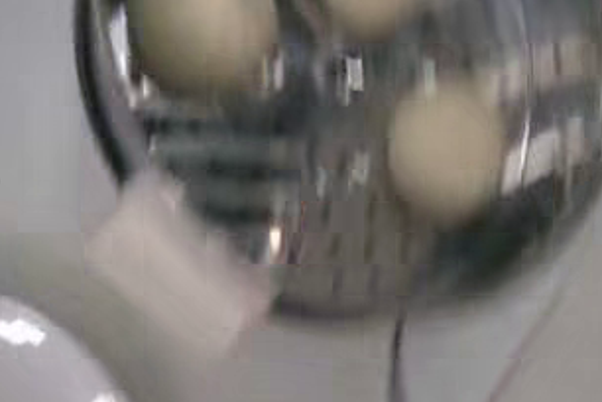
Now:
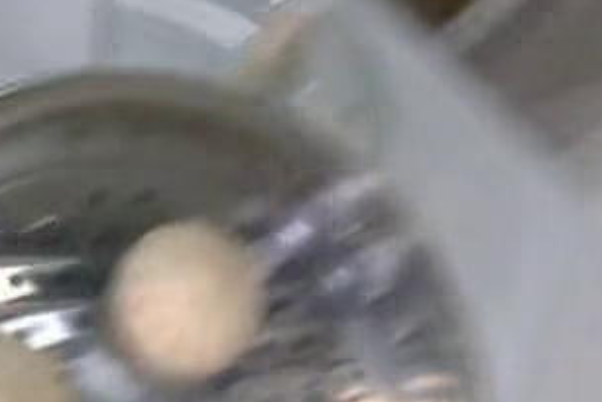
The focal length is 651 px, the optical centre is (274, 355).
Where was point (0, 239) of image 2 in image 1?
out of view
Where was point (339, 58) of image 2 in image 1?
out of view
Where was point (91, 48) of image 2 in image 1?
out of view
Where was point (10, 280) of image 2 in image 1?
out of view
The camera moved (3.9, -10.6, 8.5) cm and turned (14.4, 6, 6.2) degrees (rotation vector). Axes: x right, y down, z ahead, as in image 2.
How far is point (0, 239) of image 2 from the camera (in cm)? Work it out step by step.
In image 1: out of view, so can't triangulate
Depth ≈ 30.5 cm
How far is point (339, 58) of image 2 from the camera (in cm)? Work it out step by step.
In image 1: out of view, so can't triangulate
Depth ≈ 64.7 cm
